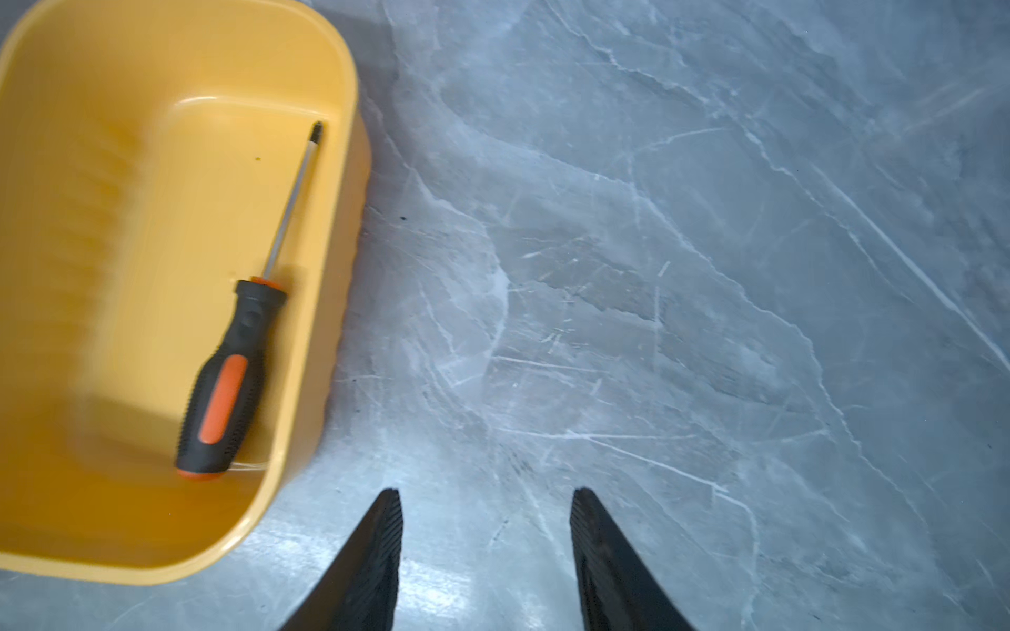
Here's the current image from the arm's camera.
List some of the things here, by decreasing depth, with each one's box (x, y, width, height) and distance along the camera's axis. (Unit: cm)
yellow plastic bin: [0, 0, 370, 584]; 22.0 cm
black and orange screwdriver: [175, 122, 147, 357]; 17.7 cm

